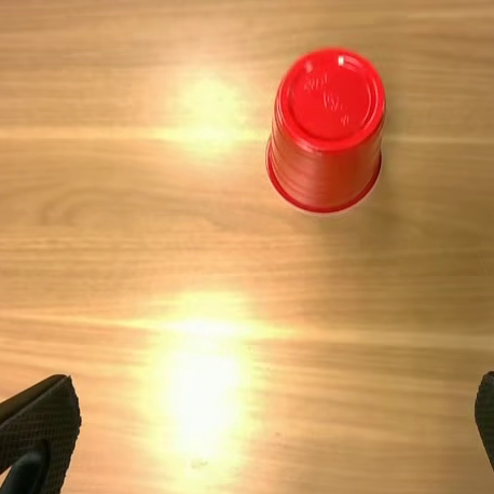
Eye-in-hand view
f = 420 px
The red cup seen at (324, 148) is roughly 2.5 in across.
The estimated depth of the red cup seen at (324, 148) from the camera is 9.4 in.
